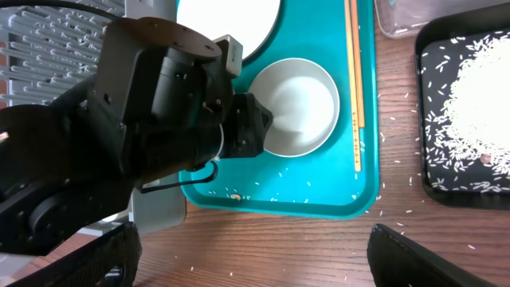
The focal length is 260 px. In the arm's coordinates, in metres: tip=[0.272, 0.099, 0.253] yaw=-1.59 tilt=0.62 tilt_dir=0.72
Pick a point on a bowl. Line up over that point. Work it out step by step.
Bowl: pixel (292, 88)
Going straight down, the gripper lands at: (341, 172)
Error right in the image ≈ -0.065 m
Error up in the image ≈ 0.114 m
Image right, in the arm's axes = (cos(yaw), sin(yaw)) = (cos(-1.59), sin(-1.59)) = (-0.019, -1.000)
Image up, in the arm's axes = (-sin(yaw), cos(yaw)) = (1.000, -0.019)
Move = error right × image right + error up × image up = -0.065 × (-0.019, -1.000) + 0.114 × (1.000, -0.019) = (0.115, 0.063) m
Goal = tip + move = (0.272, 0.099) + (0.115, 0.063) = (0.387, 0.162) m
Length of the move = √(0.115² + 0.063²) = 0.131 m
Lined up before the move (within 0.02 m)? 0.131 ≥ 0.02, so no
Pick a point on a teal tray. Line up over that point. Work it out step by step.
Teal tray: pixel (339, 194)
Going straight down, the gripper lands at: (341, 172)
Error right in the image ≈ -0.003 m
Error up in the image ≈ -0.028 m
Image right, in the arm's axes = (cos(yaw), sin(yaw)) = (cos(-1.59), sin(-1.59)) = (-0.019, -1.000)
Image up, in the arm's axes = (-sin(yaw), cos(yaw)) = (1.000, -0.019)
Move = error right × image right + error up × image up = -0.003 × (-0.019, -1.000) + (-0.028) × (1.000, -0.019) = (-0.028, 0.004) m
Goal = tip + move = (0.272, 0.099) + (-0.028, 0.004) = (0.244, 0.103) m
Length of the move = √((-0.028)² + 0.004²) = 0.028 m
Lined up before the move (within 0.02 m)? 0.028 ≥ 0.02, so no
